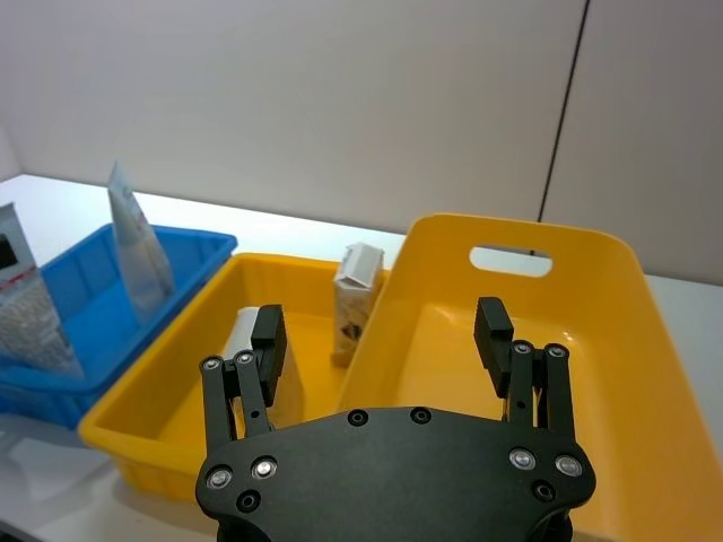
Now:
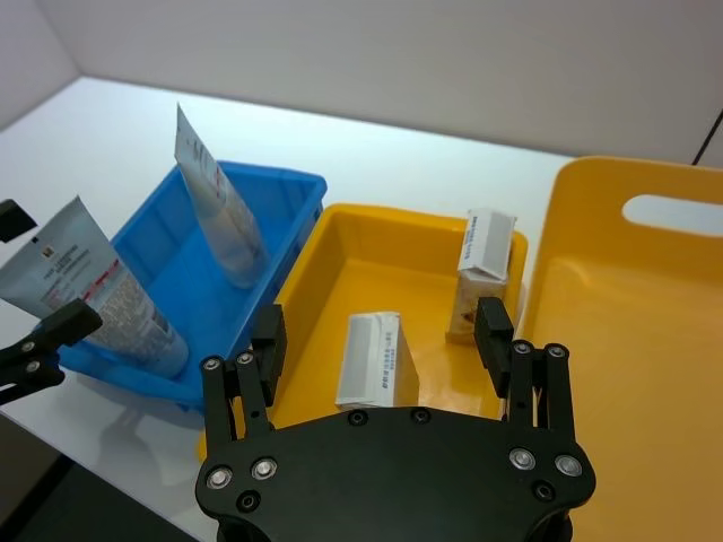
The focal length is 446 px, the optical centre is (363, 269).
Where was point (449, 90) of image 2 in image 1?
[345, 186]
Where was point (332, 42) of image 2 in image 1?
[253, 147]
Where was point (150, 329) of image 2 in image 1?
[52, 339]
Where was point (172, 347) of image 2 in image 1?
[69, 365]
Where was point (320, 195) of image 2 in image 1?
[230, 247]
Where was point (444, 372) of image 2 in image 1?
[328, 388]
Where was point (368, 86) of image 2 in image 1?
[282, 183]
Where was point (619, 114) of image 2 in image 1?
[471, 204]
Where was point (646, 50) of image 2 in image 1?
[479, 155]
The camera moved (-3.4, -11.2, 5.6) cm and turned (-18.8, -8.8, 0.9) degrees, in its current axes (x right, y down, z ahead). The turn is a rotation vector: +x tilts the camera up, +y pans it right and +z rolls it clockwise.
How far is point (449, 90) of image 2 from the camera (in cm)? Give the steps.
Same point in image 1: (345, 186)
Lens distortion: small
Without the rotation = (345, 186) rotated by (18.8, 8.8, -0.9) degrees = (414, 17)
Shift in y = 17 - 90 = -73 px
Pixels from centre = 17 - 269 = -252 px
Depth = (focal length * move down - pixels from centre * move ahead) / shift = (446 * (-11.2) - (-252) * 5.6) / (-73) = (-4995.2 - (-1411.2)) / (-73) = -3584 / (-73) = 49.1 cm
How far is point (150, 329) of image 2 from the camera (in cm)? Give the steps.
Same point in image 1: (52, 339)
Lens distortion: small
Without the rotation = (52, 339) rotated by (18.8, 8.8, -0.9) degrees = (144, 195)
Shift in y = 195 - 329 = -134 px
Pixels from centre = 195 - 269 = -74 px
Depth = (focal length * move down - pixels from centre * move ahead) / shift = (446 * (-11.2) - (-74) * 5.6) / (-134) = (-4995.2 - (-414.4)) / (-134) = -4580.8 / (-134) = 34.2 cm
